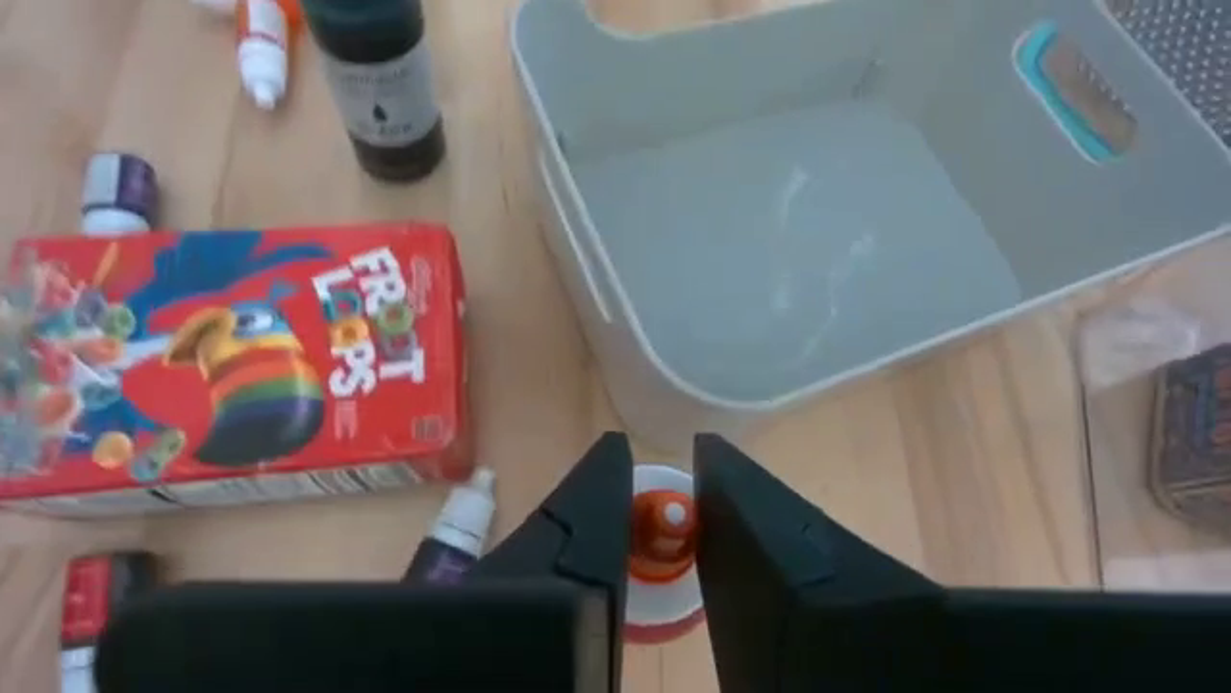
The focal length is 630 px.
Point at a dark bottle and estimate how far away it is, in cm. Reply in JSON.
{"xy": [387, 128], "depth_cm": 21.6}
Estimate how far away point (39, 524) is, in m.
0.185
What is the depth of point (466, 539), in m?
0.183
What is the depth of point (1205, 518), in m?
0.228
